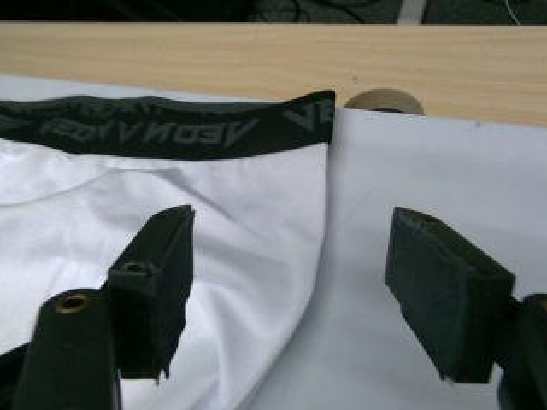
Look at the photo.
### need distance the point at 282,274 to the white cloth at 21,240
I need it in inches. Just the number.
6.8

### What's the depth of the white cloth at 21,240 in this frame? I need it in inches. Just the number.
8.9

### how far past the point at 488,351 is the point at 69,195, depth-wise
I need it in inches. Just the number.
6.3

### Which is further into the scene, the point at 265,72 or the point at 282,274?
point at 265,72

### How far from the camera would you say the point at 72,151 is? I need it in inches. Just the number.
10.0

### Which is nearest the camera out of the point at 146,144 and the point at 467,226?
point at 467,226

